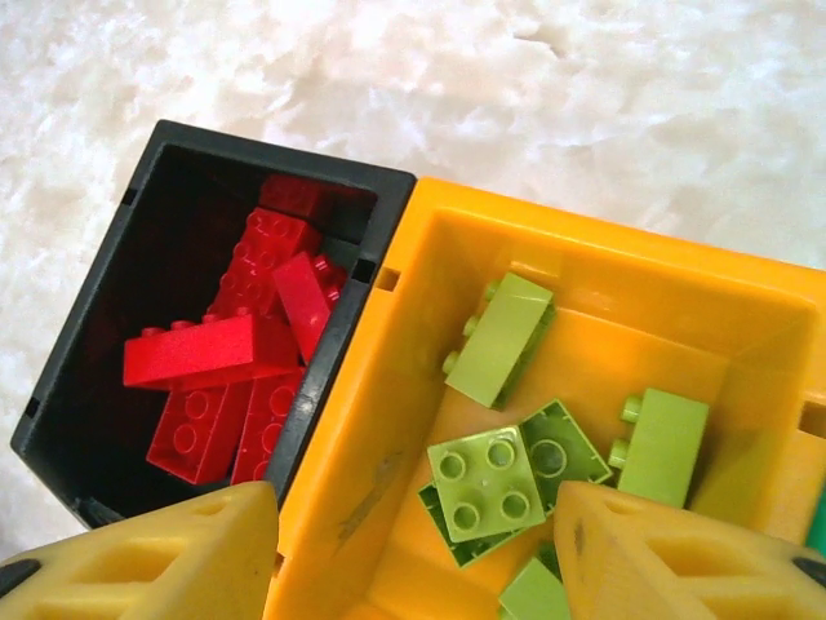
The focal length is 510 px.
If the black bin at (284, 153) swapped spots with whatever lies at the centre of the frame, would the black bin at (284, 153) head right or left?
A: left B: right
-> B: right
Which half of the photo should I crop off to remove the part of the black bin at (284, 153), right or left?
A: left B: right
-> A: left
